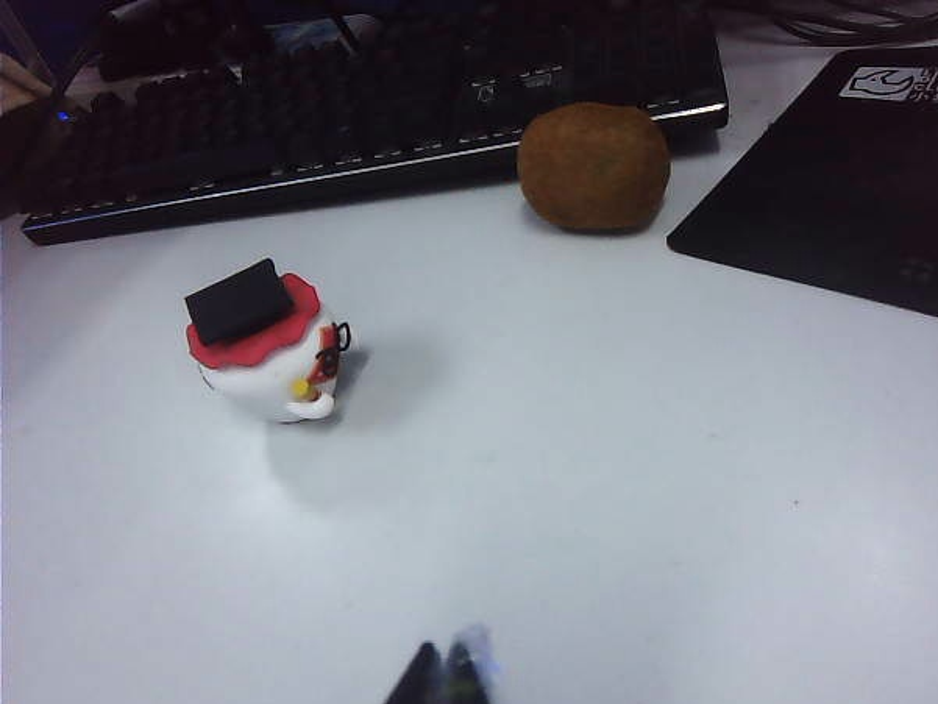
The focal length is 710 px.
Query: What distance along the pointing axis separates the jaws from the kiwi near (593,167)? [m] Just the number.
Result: 0.253
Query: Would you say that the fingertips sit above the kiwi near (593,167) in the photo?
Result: no
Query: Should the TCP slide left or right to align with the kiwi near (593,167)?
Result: right
